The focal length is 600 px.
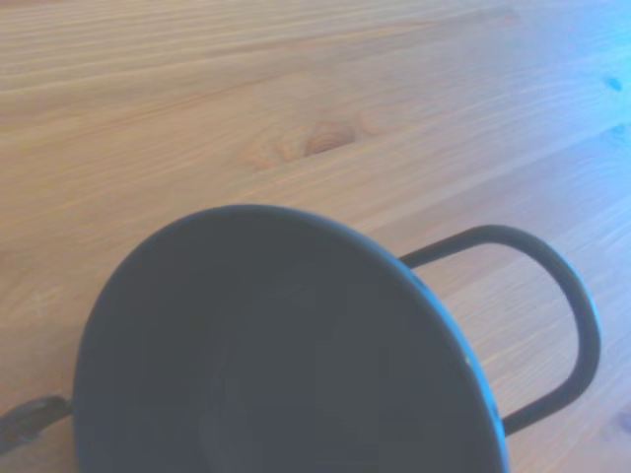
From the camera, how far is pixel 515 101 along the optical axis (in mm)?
374

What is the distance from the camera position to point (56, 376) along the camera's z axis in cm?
20.9

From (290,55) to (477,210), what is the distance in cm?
12.7

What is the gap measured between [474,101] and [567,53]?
0.110m

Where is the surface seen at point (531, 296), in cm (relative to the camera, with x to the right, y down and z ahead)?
(11.2, 2.9, 31.4)

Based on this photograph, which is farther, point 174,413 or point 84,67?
point 84,67

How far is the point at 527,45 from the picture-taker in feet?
1.324

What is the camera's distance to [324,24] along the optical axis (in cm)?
33.1

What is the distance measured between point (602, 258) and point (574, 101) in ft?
0.375

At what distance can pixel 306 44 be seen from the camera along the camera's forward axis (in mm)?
320

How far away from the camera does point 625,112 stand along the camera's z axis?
1.380ft

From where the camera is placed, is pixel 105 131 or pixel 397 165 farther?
pixel 397 165

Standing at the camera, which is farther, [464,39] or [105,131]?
[464,39]

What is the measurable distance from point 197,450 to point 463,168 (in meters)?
0.205

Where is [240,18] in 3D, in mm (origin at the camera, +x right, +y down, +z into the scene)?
(-37, -112, 307)

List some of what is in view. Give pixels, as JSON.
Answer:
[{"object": "bowl", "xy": [277, 366]}]

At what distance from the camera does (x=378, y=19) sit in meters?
0.351

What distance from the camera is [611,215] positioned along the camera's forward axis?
0.369 metres
